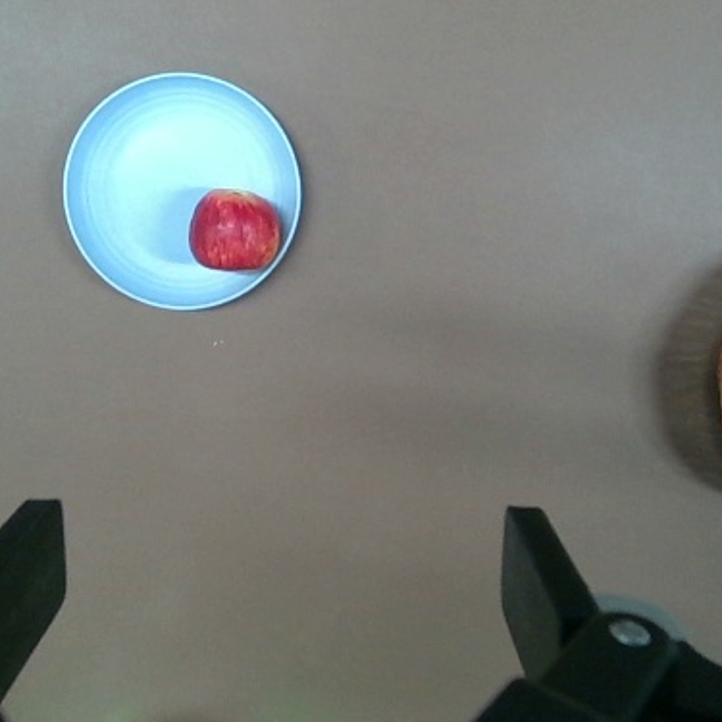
For the tool tip to get to the red apple at 233,230, move it 2.6 inches to the left, 2.2 inches up and 16.9 inches forward.
